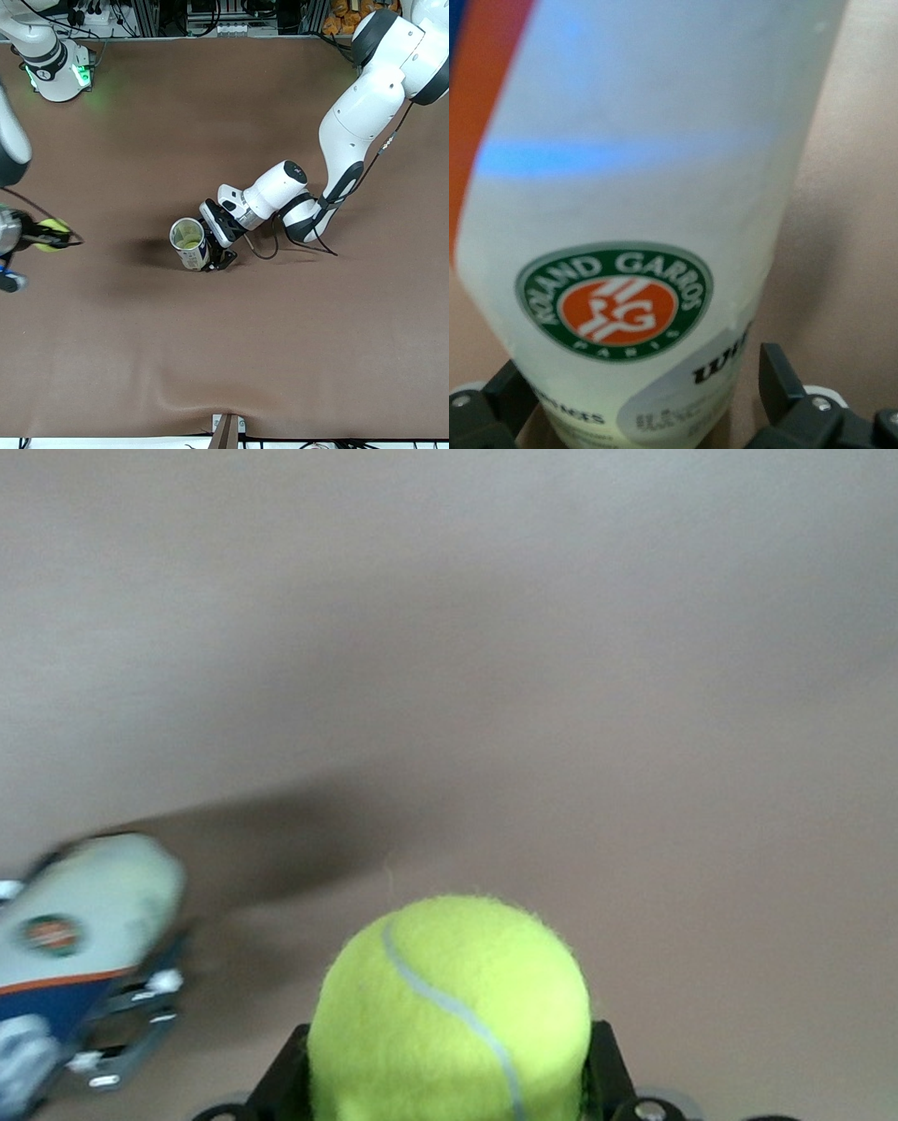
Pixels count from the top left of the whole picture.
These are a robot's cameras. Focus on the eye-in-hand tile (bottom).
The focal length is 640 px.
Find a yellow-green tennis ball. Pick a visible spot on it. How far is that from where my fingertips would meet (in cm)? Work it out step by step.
Where the fingertips would meet: at (453, 1047), depth ≈ 16.4 cm
Yellow-green tennis ball: at (450, 1051), depth ≈ 11.7 cm
Forward = object depth - fingertip depth = 11.7 - 16.4 = -4.7 cm
Right of the fingertips ≈ 0.3 cm
Down from the fingertips ≈ -1.7 cm
Straight-line distance = √(forward² + right² + down²) = √((-4.7)² + 0.3² + (-1.7)²) = 5.0 cm
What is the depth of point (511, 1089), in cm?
11.7
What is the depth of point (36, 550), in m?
0.35
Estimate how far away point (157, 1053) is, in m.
0.50
